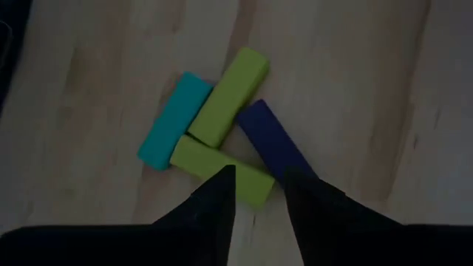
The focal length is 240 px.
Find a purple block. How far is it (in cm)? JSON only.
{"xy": [275, 146], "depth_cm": 16.5}
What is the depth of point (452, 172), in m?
0.159
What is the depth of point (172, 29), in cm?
19.7
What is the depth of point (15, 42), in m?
0.214
